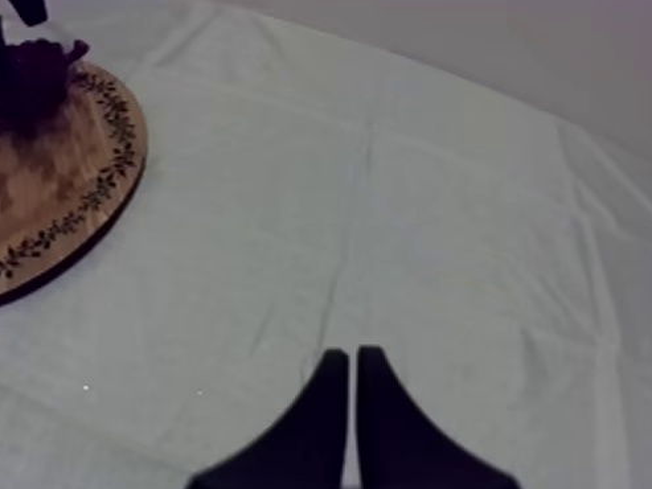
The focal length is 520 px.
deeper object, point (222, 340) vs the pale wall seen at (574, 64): The pale wall seen at (574, 64).
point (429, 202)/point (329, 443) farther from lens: Point (429, 202).
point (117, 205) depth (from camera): 34 cm.
